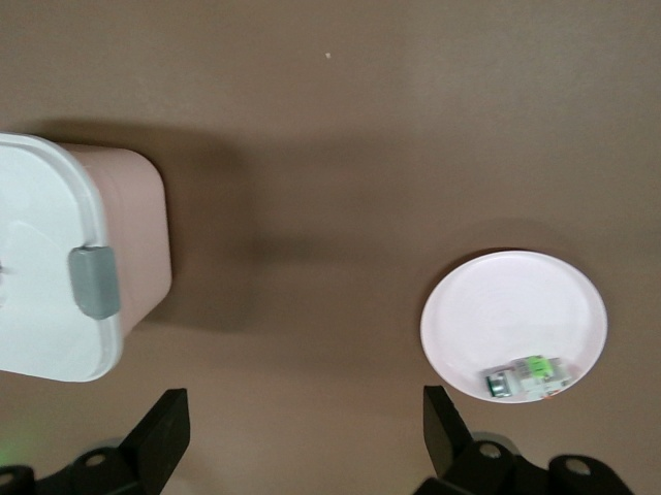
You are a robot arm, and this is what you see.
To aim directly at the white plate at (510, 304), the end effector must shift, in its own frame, down.
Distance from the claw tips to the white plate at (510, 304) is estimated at 33.3 cm.
